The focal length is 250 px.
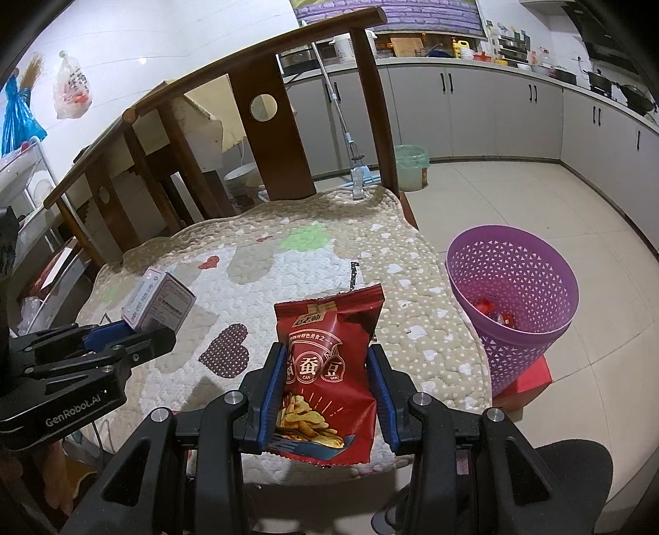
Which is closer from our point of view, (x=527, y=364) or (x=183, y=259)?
(x=527, y=364)

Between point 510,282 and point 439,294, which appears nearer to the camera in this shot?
point 439,294

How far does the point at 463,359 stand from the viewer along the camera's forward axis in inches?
7.74

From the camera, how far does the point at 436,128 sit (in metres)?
1.316

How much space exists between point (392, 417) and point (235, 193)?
5.245 ft

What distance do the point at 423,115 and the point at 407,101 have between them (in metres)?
0.139

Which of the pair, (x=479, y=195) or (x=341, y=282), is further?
(x=479, y=195)

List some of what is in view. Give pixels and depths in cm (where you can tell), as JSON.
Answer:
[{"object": "red snack bag", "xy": [328, 366], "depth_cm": 9.8}, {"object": "green bin", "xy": [410, 167], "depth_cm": 117.5}, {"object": "mop", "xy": [366, 173]}, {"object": "red box", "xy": [527, 379], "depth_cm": 36.3}, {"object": "purple mesh trash basket", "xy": [515, 288]}]

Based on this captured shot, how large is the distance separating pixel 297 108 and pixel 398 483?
5.884ft

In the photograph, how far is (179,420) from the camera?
0.066 metres

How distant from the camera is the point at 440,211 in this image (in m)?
1.108

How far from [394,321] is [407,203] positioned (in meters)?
0.271

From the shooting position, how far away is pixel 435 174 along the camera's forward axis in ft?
4.531

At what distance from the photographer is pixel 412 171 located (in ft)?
3.920

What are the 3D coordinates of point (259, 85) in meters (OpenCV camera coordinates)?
(-0.111, -0.336, 0.319)

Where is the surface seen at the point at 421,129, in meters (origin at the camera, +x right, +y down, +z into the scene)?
(0.633, -1.011, 1.334)

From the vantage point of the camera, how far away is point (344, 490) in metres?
0.447

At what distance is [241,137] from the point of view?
23.50 inches
